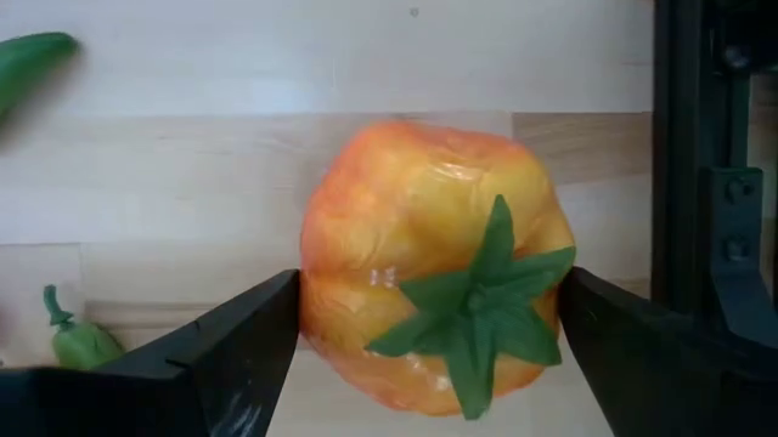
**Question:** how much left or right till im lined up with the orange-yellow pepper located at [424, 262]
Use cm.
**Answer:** left 0.3

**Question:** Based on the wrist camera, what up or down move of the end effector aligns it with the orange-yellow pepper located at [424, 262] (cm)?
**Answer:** up 1.4

